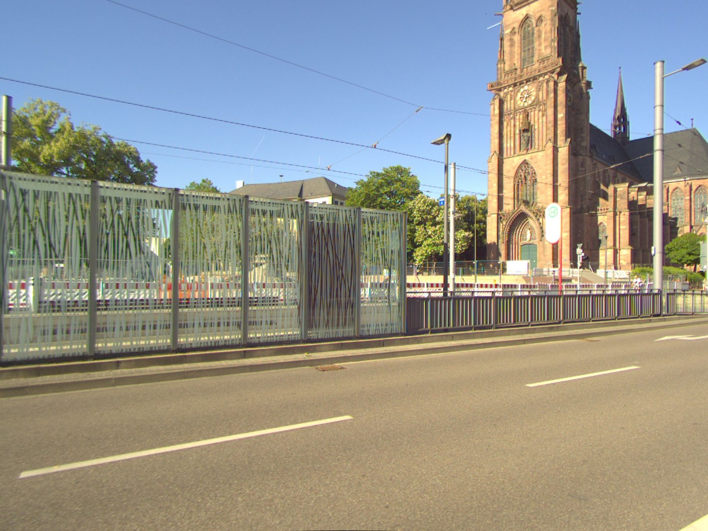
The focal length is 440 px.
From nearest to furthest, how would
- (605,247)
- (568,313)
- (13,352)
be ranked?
(13,352) < (568,313) < (605,247)

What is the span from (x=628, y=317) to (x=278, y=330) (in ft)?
38.8

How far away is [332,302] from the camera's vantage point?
8.90 m

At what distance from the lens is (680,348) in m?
9.31

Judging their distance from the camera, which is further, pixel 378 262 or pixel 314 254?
pixel 378 262

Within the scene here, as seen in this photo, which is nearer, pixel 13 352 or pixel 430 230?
pixel 13 352

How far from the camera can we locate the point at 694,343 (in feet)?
33.4

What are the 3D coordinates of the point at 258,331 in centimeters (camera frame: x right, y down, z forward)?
(-204, 136, 926)

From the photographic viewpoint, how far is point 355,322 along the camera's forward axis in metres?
9.04

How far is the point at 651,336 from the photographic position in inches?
452

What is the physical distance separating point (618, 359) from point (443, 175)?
5.30 m

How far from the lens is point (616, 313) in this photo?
48.7 feet

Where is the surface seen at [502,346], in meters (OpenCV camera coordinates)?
(3.32, 1.74, 9.79)

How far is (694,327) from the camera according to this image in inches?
527

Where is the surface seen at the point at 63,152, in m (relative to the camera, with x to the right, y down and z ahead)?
(-32.46, -12.06, 48.23)

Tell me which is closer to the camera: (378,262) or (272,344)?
(272,344)

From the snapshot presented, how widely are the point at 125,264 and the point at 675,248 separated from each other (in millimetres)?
76343

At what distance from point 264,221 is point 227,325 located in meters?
1.93

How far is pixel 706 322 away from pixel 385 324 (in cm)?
1192

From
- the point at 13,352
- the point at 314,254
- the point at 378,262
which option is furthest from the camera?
the point at 378,262

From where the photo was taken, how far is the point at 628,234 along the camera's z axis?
2884 inches

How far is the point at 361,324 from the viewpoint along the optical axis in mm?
10693

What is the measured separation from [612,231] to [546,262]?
13.9 meters
